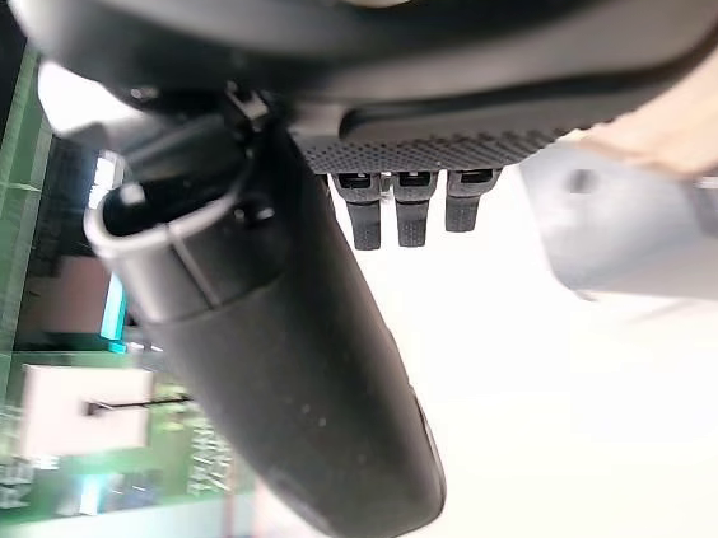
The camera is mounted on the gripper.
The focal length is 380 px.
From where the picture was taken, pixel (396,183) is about 130 millimetres away.
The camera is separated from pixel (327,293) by 65 millimetres.
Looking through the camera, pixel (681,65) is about 48 millimetres away.
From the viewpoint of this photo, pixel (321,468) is 78 millimetres away.
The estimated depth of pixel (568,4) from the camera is 41 millimetres.
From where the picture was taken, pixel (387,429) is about 81 millimetres away.
